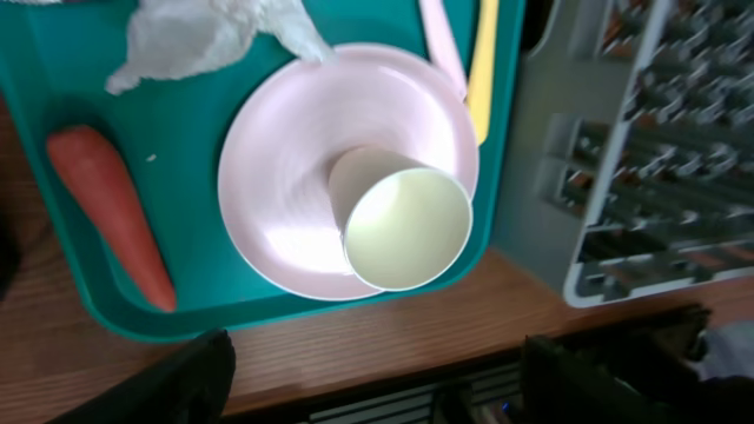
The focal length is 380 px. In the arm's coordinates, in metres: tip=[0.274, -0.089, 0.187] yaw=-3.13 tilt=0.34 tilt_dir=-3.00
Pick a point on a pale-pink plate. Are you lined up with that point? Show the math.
Pale-pink plate: at (372, 99)
Spot straight below the gripper: (284, 156)
Gap right in the image ≈ 0.062 m
Gap up in the image ≈ 0.035 m
Image right, in the arm's axes = (cos(yaw), sin(yaw)) = (cos(-3.13), sin(-3.13)) = (-1.000, -0.012)
Image up, in the arm's axes = (-sin(yaw), cos(yaw)) = (0.012, -1.000)
Move = gap right × image right + gap up × image up = 0.062 × (-1.000, -0.012) + 0.035 × (0.012, -1.000) = (-0.062, -0.036) m
New position = tip + move = (0.274, -0.089) + (-0.062, -0.036) = (0.212, -0.125) m
Distance to move = √((-0.062)² + (-0.036)²) = 0.072 m
Lined up (within 0.02 m)? 0.072 ≥ 0.02, so no
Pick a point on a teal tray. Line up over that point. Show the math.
Teal tray: at (166, 121)
Spot straight below the gripper: (284, 156)
Gap right in the image ≈ -0.068 m
Gap up in the image ≈ 0.026 m
Image right, in the arm's axes = (cos(yaw), sin(yaw)) = (cos(-3.13), sin(-3.13)) = (-1.000, -0.012)
Image up, in the arm's axes = (-sin(yaw), cos(yaw)) = (0.012, -1.000)
Move = gap right × image right + gap up × image up = -0.068 × (-1.000, -0.012) + 0.026 × (0.012, -1.000) = (0.068, -0.025) m
New position = tip + move = (0.274, -0.089) + (0.068, -0.025) = (0.342, -0.114) m
Distance to move = √(0.068² + (-0.025)²) = 0.072 m
Lined up to begin with (within 0.02 m)? 0.072 ≥ 0.02, so no
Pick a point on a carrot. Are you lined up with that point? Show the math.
Carrot: at (85, 158)
Spot straight below the gripper: (284, 156)
Gap right in the image ≈ -0.105 m
Gap up in the image ≈ 0.013 m
Image right, in the arm's axes = (cos(yaw), sin(yaw)) = (cos(-3.13), sin(-3.13)) = (-1.000, -0.012)
Image up, in the arm's axes = (-sin(yaw), cos(yaw)) = (0.012, -1.000)
Move = gap right × image right + gap up × image up = -0.105 × (-1.000, -0.012) + 0.013 × (0.012, -1.000) = (0.105, -0.012) m
New position = tip + move = (0.274, -0.089) + (0.105, -0.012) = (0.379, -0.101) m
Distance to move = √(0.105² + (-0.012)²) = 0.106 m
Lined up (within 0.02 m)? 0.106 ≥ 0.02, so no
